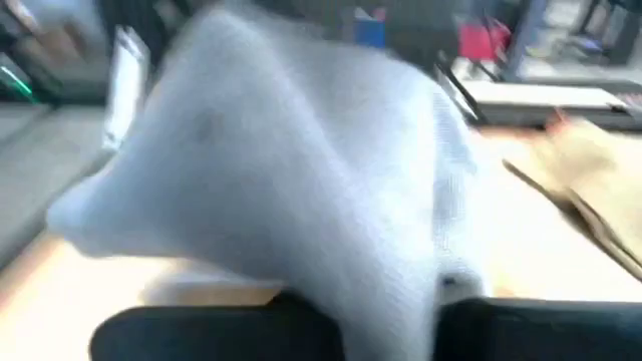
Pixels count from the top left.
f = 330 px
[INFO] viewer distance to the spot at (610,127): 47.1 centimeters.
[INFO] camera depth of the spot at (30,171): 33.6 centimeters.
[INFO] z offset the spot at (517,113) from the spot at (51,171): 14.2 centimeters.
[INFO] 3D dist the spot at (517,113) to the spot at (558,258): 27.4 centimeters.
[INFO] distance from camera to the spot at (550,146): 37.6 centimeters.
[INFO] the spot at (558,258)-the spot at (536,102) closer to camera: The spot at (558,258).
